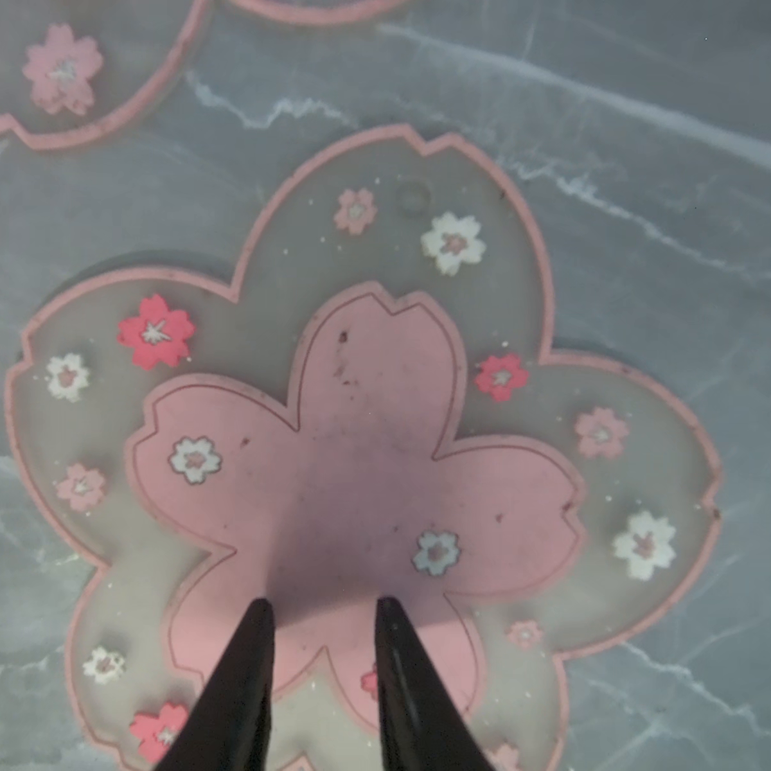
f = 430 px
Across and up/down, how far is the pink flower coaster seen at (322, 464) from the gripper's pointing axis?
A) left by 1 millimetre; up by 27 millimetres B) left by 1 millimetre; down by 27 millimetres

A

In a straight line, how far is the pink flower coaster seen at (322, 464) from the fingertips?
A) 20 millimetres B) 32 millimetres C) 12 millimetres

B

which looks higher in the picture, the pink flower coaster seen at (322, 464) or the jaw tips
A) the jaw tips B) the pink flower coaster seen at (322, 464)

B

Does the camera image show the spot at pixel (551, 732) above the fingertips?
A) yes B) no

B

